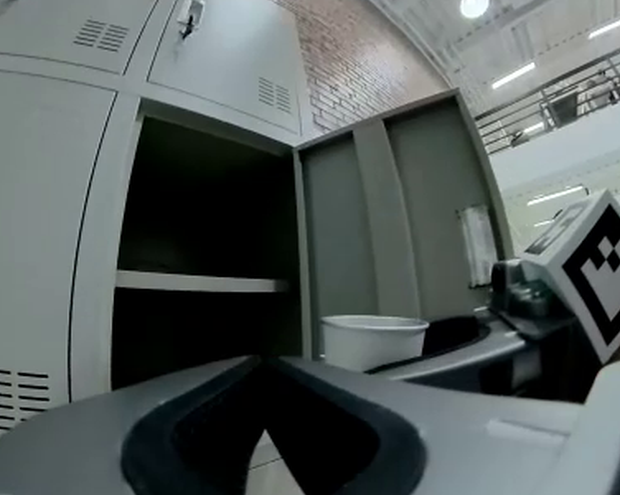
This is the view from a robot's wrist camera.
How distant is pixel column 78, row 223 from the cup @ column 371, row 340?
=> 27 centimetres
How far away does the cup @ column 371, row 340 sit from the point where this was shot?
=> 15 centimetres
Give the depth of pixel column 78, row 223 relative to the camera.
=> 17 centimetres
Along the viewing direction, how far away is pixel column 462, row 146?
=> 29 centimetres
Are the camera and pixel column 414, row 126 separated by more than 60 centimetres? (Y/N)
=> N
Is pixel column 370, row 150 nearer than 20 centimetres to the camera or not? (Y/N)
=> N
